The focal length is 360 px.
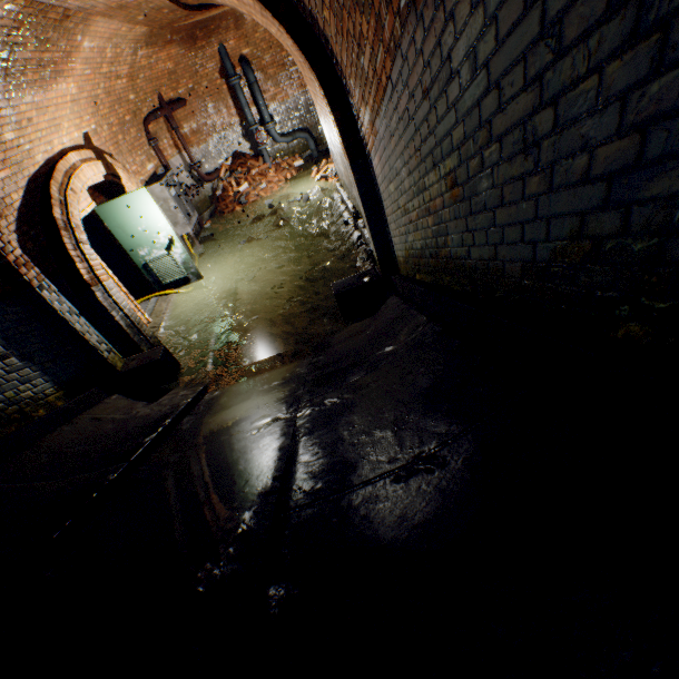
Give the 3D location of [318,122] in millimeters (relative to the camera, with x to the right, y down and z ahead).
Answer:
(-734, -7577, 12479)

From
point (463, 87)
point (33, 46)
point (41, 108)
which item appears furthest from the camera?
point (41, 108)

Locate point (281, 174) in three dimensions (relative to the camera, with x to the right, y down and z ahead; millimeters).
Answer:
(-1980, -5549, 11961)

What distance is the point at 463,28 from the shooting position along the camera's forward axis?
132 centimetres

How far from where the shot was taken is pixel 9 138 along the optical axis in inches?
177

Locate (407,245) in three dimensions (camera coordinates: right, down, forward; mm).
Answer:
(704, -965, 3690)

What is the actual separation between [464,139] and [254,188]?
35.9 ft

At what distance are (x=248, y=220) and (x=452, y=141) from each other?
10.2 metres

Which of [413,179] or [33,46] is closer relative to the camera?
[413,179]

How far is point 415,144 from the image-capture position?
231 cm

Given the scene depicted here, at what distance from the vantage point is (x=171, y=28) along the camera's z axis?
8.27 m

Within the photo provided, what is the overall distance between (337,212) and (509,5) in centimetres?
783

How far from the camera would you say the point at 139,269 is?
765cm

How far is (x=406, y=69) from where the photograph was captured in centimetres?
199

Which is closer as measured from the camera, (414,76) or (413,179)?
(414,76)

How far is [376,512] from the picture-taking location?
1.47 m

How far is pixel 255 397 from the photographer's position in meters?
4.06

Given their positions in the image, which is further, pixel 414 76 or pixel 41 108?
pixel 41 108

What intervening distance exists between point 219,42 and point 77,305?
907cm

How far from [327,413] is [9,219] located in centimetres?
493

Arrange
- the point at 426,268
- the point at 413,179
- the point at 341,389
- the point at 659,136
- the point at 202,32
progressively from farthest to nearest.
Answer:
the point at 202,32 → the point at 426,268 → the point at 341,389 → the point at 413,179 → the point at 659,136

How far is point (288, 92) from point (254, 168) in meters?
2.74

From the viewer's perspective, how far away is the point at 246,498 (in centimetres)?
219
